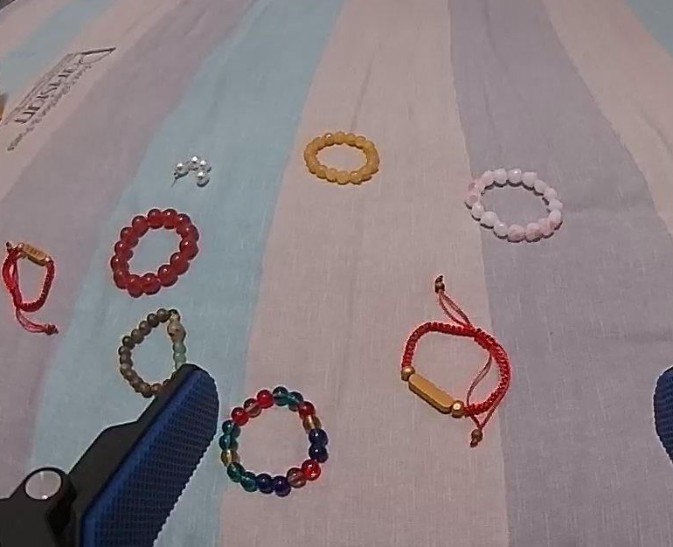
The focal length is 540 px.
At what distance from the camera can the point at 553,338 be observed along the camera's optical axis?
315mm

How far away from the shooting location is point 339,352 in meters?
0.330

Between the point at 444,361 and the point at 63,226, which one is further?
the point at 63,226

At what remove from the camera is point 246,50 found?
24.99 inches

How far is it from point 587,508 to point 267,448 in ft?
0.584

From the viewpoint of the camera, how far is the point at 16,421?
12.45 inches

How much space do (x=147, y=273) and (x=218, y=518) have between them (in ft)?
0.625

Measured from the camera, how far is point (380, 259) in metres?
0.374

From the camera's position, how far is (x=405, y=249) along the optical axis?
1.236 ft

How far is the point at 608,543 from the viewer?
0.232 m

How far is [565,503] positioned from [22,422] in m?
0.342

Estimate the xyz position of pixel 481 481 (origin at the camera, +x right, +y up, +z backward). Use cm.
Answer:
(7.2, -11.3, -26.6)

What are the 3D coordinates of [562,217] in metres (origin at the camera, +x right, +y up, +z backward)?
(0.170, 0.042, -0.381)

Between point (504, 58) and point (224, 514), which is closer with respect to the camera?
point (224, 514)

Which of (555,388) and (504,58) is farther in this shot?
(504,58)

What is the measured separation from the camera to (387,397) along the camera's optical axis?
306 millimetres

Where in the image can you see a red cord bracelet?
(455, 370)

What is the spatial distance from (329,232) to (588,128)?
0.879 ft
